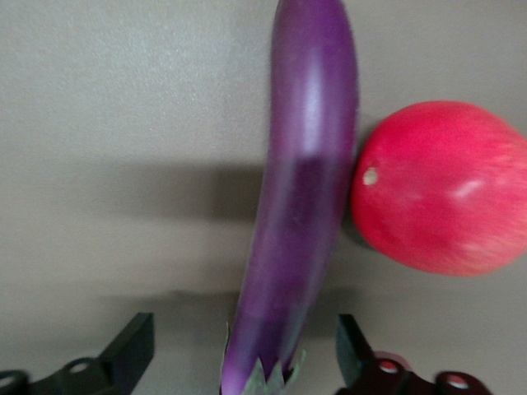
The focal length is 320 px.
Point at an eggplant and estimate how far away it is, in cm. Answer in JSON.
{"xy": [304, 189], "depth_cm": 13.4}
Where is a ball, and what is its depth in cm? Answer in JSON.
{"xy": [440, 189], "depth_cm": 11.5}
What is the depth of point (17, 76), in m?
0.145
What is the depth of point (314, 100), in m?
0.127
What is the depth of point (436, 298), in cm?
20.1
